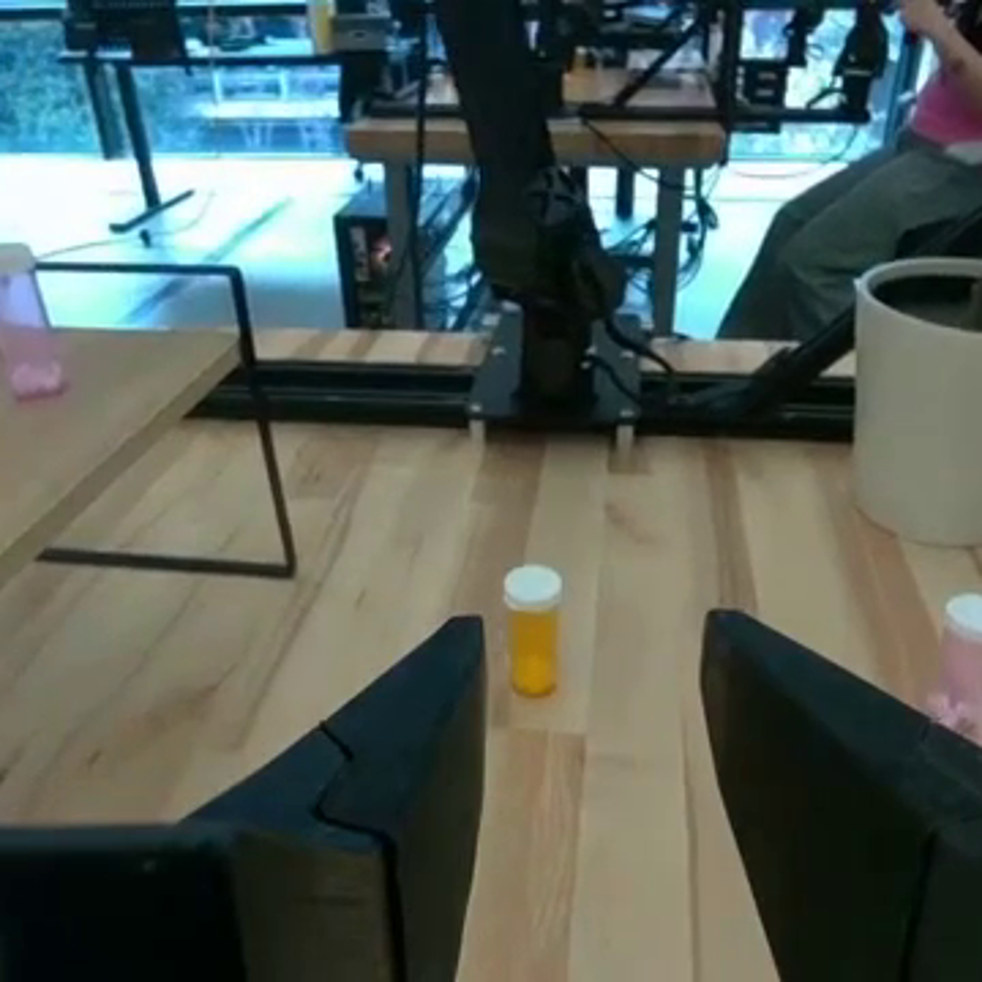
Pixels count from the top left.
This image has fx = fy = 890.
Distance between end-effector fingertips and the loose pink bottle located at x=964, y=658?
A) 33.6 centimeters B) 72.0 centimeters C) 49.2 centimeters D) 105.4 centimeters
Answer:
A
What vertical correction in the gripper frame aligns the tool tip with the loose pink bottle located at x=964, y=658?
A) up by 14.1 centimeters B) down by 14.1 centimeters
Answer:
B
